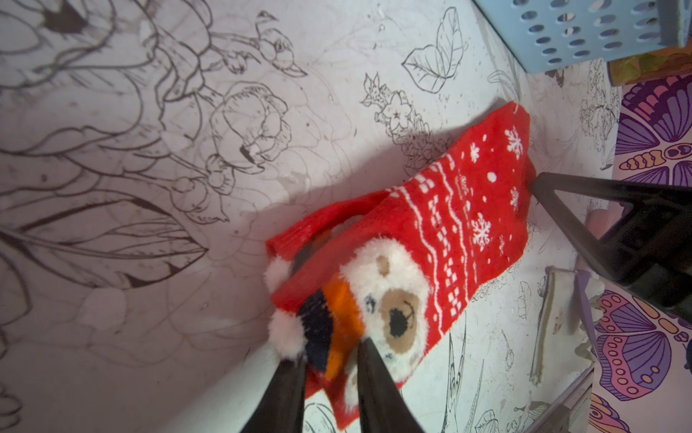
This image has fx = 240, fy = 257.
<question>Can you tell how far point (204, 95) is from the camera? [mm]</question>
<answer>83 millimeters</answer>
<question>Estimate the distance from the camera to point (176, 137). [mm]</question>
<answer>79 millimeters</answer>
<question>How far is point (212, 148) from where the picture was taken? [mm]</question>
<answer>85 millimeters</answer>
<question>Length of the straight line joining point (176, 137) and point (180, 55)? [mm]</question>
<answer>25 millimeters</answer>
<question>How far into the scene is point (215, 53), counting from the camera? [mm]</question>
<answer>84 millimeters</answer>
